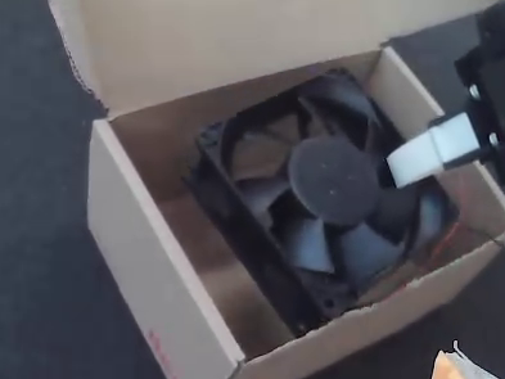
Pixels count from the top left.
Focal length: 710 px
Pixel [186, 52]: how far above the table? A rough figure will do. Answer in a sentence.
It's 4 inches up.
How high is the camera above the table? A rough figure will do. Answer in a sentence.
It's 13 inches up.
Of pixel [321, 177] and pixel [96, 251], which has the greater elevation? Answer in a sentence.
Pixel [321, 177] is higher.
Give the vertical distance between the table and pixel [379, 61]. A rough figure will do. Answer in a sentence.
Its height is 3 inches.
